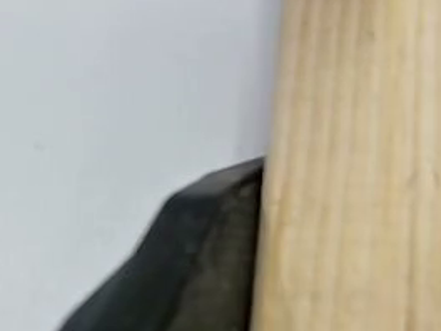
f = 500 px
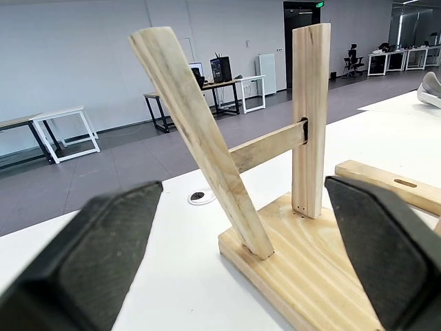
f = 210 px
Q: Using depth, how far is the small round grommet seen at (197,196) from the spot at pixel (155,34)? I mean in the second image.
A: Approx. 0.301 m
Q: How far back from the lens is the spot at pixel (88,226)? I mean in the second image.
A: Approx. 0.055 m
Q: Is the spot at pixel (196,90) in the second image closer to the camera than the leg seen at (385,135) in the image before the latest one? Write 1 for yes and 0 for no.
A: 0
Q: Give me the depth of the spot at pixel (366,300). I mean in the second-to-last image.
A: Approx. 0.069 m
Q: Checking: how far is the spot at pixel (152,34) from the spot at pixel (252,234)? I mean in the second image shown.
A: Approx. 0.167 m
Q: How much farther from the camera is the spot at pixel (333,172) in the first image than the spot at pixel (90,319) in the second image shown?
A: 0.025 m
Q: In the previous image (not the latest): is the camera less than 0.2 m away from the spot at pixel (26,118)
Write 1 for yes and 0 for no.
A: 1
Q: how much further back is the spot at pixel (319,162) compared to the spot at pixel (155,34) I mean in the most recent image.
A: Approx. 0.112 m
